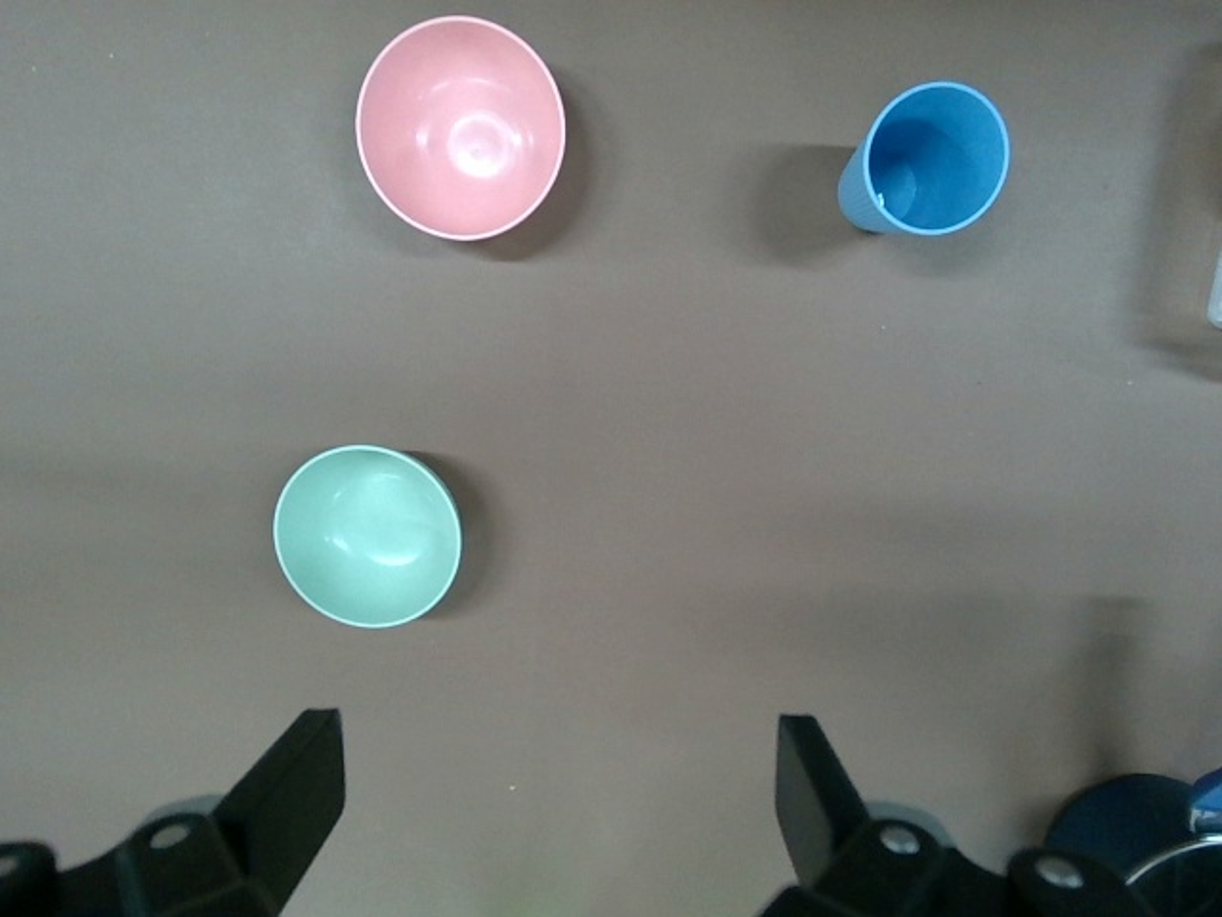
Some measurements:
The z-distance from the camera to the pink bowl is 506 millimeters.
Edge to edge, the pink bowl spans 134 millimeters.
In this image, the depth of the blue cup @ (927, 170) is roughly 497 millimeters.
